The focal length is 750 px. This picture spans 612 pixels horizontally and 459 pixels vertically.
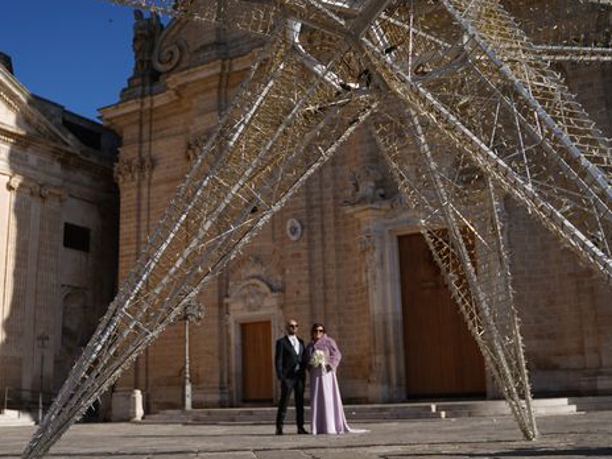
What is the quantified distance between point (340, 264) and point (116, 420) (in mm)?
7450

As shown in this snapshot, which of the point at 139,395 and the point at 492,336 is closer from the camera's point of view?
the point at 492,336

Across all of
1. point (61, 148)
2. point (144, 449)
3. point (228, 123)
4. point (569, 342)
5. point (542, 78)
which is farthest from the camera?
point (61, 148)

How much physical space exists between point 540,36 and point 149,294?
23.0 ft

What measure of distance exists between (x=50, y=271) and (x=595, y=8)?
19.7 metres

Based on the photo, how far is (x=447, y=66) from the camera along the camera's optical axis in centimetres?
538

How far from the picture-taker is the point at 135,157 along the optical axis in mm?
23526

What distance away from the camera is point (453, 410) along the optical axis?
13.6m

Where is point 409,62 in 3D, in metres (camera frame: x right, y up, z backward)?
(0.79, 1.27, -5.77)

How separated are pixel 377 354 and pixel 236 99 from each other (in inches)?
487

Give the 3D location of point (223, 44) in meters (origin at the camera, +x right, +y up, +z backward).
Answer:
(-2.44, 5.48, -22.08)

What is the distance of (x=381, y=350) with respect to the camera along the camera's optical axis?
17.8m

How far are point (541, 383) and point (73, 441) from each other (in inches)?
397

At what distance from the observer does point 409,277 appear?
18.5 metres

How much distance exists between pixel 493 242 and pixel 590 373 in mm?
9356

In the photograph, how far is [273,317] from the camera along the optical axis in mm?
19700

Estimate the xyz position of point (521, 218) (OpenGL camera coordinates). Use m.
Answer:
(4.72, 0.25, -16.66)

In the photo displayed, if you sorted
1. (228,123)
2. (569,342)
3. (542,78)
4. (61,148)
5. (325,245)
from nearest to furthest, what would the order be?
(542,78) → (228,123) → (569,342) → (325,245) → (61,148)

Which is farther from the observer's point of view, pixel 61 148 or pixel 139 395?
pixel 61 148

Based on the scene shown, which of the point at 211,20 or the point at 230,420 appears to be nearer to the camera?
the point at 211,20

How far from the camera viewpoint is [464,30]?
503 centimetres

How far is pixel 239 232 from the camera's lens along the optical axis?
6.90 meters

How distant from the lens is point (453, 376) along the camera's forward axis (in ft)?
57.4
